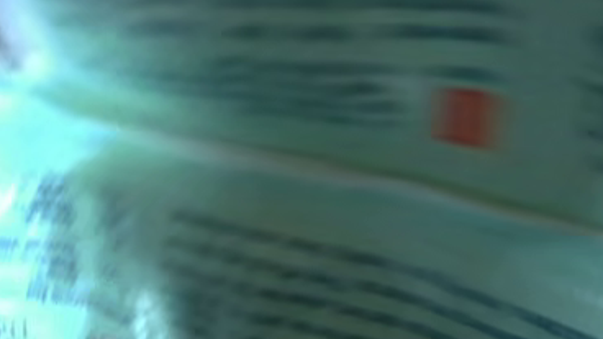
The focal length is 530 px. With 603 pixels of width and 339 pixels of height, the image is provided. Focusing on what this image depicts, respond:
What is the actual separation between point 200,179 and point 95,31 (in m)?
0.026

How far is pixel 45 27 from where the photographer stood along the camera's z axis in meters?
0.082

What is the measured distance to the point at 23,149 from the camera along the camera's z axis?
85 mm

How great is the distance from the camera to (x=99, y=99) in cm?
8.5

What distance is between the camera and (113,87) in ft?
0.274

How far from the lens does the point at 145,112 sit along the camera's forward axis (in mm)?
83

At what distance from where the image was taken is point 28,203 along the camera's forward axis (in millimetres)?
85

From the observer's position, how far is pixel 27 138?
0.280ft

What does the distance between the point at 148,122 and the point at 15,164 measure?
2.3 centimetres

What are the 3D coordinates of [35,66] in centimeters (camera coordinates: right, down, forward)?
(-4.1, -1.6, 8.4)

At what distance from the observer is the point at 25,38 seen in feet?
0.273

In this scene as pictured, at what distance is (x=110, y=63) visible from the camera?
8.2cm

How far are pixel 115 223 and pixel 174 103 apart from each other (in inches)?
0.81

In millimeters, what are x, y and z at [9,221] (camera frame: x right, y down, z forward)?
(-47, 9, 87)

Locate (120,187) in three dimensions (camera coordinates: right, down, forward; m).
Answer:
(-0.028, 0.003, 0.083)
